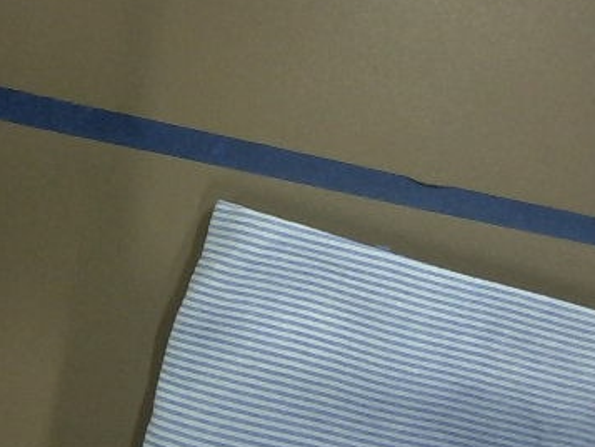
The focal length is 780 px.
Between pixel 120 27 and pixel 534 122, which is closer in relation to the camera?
pixel 120 27

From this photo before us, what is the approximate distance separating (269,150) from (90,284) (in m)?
0.07

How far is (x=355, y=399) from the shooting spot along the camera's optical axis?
0.784 feet

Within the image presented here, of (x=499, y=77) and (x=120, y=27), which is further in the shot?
(x=499, y=77)

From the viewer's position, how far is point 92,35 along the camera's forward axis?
22.8 centimetres

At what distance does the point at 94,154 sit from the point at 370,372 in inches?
4.19

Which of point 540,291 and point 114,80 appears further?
point 540,291

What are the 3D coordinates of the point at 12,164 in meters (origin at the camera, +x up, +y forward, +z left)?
(0.017, 0.220, 0.082)

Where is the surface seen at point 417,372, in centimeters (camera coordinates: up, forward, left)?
(-4.6, 24.2, -3.7)

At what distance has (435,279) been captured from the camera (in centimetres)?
24.3

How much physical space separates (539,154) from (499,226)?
0.03m

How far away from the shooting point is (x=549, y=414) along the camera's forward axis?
0.25m

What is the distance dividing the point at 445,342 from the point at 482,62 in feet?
0.31

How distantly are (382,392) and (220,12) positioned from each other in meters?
0.13

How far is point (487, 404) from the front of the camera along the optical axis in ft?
0.81

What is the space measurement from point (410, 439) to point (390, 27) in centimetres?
13.0

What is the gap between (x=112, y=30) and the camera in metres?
0.23

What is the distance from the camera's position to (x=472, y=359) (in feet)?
0.81

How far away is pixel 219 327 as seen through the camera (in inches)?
9.10

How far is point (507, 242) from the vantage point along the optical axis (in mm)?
262

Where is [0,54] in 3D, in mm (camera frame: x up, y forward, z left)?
(49, 221, 87)
